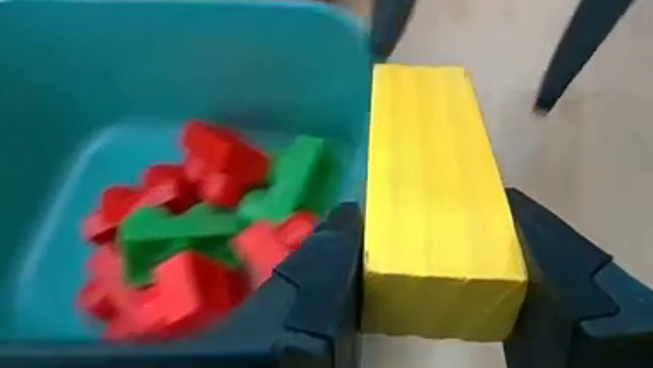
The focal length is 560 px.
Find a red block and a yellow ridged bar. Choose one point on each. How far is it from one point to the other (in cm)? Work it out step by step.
Red block: pixel (200, 289), depth ≈ 26.5 cm
Yellow ridged bar: pixel (444, 289), depth ≈ 7.5 cm
Difference across the image ≈ 10.1 cm
Depth difference = 26.5 - 7.5 = 19.0 cm
Total distance = √(difference across the image² + depth difference²) = √(10.1² + 19.0²) = 21.5 cm
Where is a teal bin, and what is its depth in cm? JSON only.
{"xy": [50, 97], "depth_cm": 36.7}
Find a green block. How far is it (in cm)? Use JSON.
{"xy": [160, 234], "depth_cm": 29.4}
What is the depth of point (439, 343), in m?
0.285
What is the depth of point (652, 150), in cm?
30.8
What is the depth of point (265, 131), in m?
0.358
